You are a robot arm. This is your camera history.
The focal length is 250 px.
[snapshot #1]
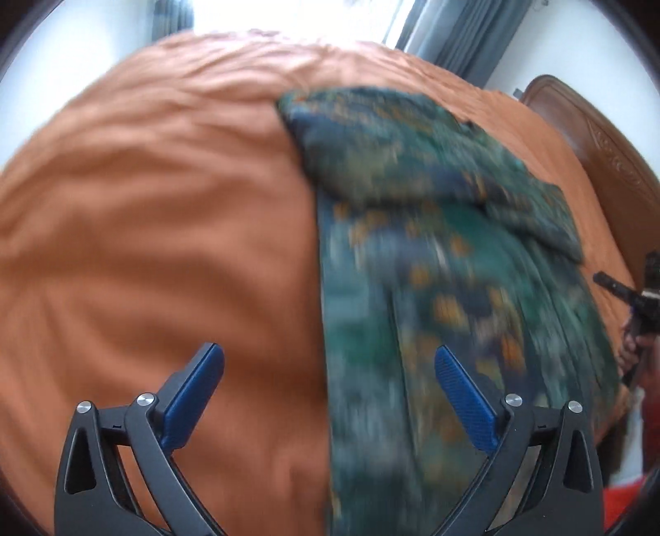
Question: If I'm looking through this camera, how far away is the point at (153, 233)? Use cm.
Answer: 15.5 centimeters

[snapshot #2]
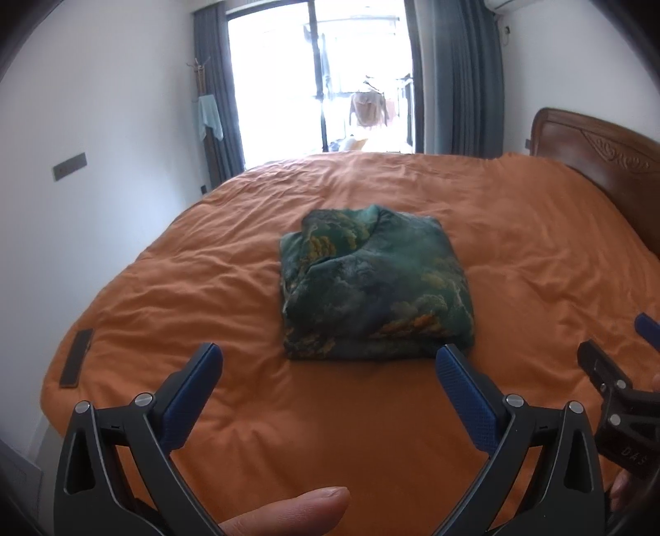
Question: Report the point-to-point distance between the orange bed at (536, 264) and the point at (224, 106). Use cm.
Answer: 263.4 centimeters

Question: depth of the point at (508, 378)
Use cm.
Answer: 27.5 centimeters

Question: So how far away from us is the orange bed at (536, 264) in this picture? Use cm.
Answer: 45.6 centimeters

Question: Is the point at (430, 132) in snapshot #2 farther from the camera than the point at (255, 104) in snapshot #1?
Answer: yes

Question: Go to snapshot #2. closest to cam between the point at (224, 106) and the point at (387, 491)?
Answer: the point at (387, 491)

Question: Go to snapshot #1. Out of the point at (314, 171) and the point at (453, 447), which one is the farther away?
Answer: the point at (314, 171)

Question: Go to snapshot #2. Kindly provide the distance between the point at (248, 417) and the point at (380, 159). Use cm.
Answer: 133.1 centimeters

